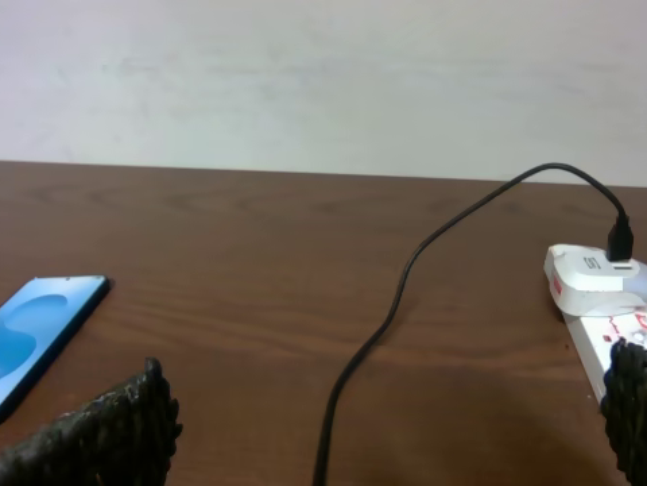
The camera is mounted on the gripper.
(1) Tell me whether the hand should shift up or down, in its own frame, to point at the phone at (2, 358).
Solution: down
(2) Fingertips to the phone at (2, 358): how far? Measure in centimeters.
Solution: 35.4 centimeters
